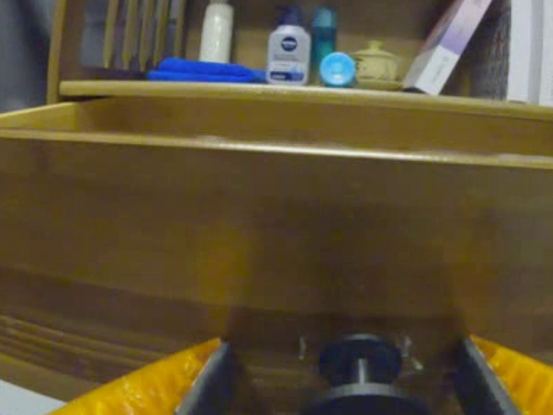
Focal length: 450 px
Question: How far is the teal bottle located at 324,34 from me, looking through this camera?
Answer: 610 millimetres.

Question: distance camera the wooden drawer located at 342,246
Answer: 123 millimetres.

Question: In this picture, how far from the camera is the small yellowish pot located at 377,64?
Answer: 567 millimetres.

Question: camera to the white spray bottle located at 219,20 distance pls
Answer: 603 millimetres.

